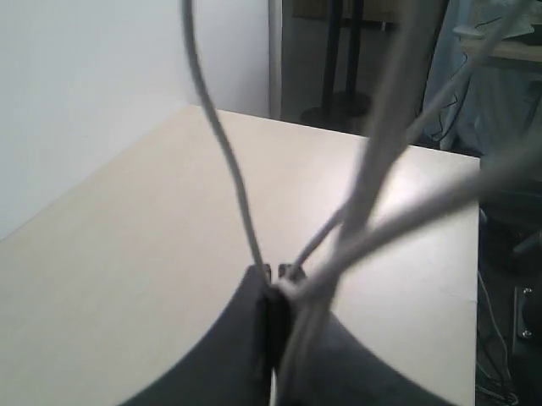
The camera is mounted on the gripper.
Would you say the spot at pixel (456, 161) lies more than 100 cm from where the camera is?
Nope
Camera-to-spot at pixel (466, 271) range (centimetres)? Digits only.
61.4
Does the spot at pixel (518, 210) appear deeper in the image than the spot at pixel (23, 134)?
Yep
